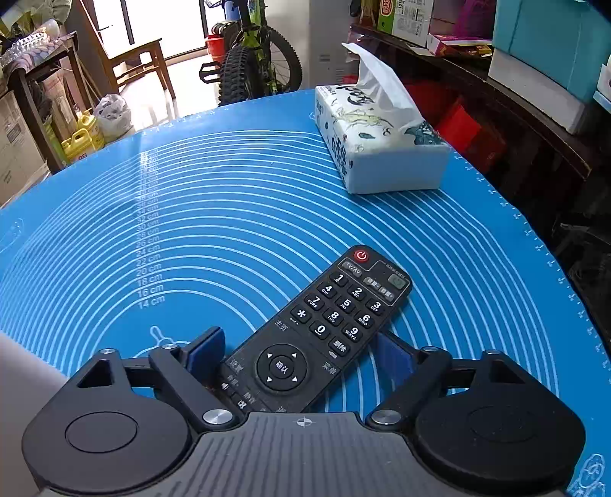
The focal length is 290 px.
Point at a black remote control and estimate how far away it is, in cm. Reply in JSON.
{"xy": [281, 370], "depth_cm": 13.3}
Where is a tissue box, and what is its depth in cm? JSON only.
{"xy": [374, 158], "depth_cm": 19.5}
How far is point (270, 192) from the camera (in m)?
0.23
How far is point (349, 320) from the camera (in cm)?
15.1
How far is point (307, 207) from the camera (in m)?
0.22
